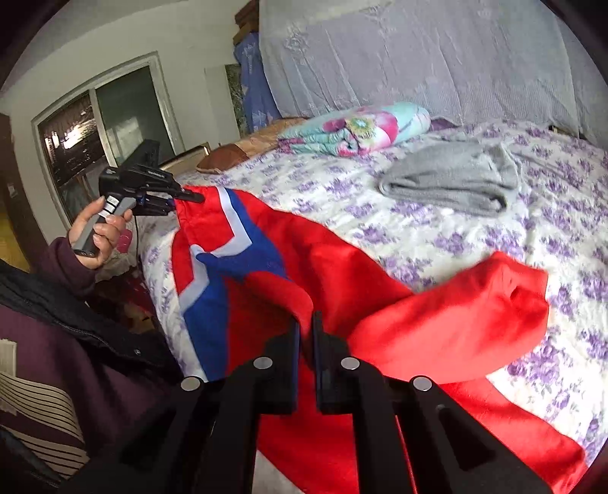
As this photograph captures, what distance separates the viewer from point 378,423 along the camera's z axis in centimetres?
4.9

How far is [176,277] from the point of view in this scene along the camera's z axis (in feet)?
0.982

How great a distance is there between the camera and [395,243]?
0.269 m

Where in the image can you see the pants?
(342,274)

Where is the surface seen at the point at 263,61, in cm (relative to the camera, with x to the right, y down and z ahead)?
(-24.3, -114.5, 98.4)

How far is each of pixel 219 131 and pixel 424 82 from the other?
1.594 meters

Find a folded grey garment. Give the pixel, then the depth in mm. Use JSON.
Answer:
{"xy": [452, 179], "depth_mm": 290}

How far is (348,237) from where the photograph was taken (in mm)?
303

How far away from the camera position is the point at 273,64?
0.968m

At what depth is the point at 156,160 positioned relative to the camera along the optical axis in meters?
0.333

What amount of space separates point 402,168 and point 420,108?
0.565m

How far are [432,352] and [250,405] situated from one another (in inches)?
4.62

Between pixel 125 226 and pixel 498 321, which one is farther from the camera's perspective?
pixel 125 226

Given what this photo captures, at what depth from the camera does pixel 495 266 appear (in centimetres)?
14.7

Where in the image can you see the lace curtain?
(418, 57)

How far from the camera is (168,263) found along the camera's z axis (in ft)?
1.132

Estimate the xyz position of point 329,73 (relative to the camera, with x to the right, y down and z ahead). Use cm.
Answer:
(11.1, -87.4, 84.6)

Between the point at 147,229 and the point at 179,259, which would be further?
the point at 147,229

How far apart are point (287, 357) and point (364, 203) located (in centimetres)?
33.6

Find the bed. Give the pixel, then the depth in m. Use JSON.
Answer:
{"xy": [475, 236], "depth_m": 0.237}

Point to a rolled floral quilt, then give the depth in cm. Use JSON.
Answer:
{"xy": [357, 129], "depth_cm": 54.5}

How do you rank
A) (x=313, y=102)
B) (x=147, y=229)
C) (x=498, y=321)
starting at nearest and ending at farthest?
(x=498, y=321), (x=147, y=229), (x=313, y=102)
